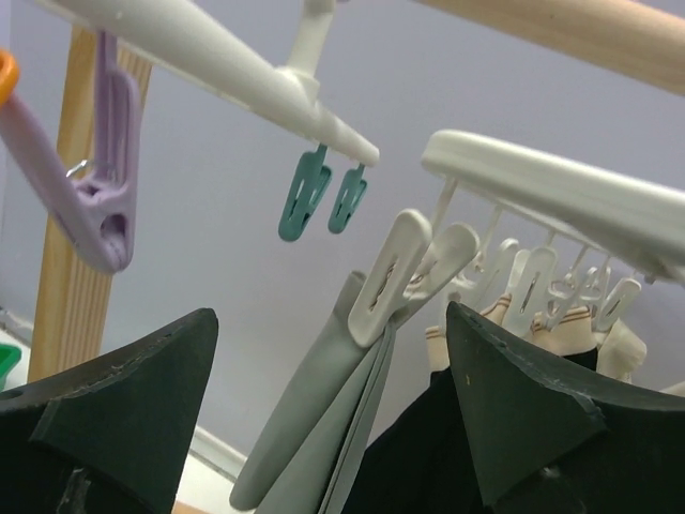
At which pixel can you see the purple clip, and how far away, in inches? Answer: [107, 203], 4.6 inches
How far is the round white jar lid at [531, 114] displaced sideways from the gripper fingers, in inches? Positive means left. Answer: not in frame
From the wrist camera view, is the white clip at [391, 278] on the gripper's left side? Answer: no
